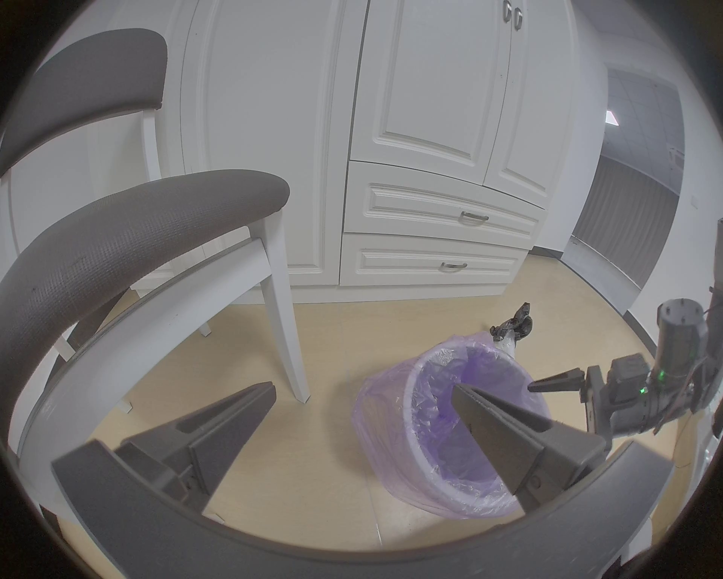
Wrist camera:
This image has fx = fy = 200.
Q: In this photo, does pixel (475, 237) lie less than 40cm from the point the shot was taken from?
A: No
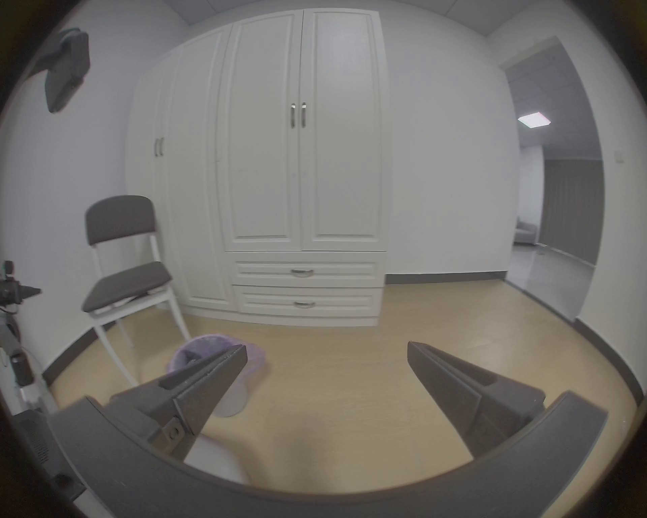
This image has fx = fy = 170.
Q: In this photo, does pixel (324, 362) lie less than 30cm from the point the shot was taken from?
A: No
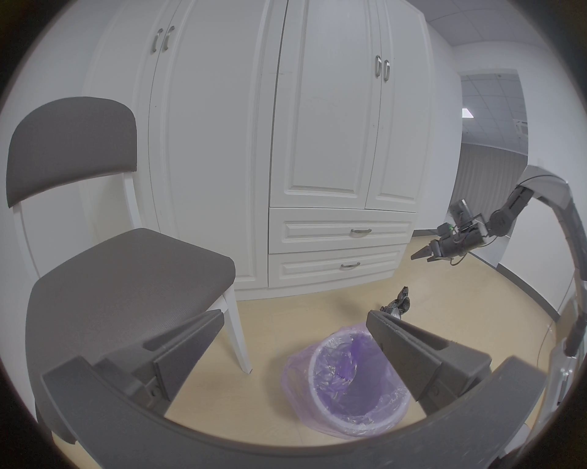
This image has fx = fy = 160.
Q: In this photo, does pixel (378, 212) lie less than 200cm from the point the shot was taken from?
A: Yes
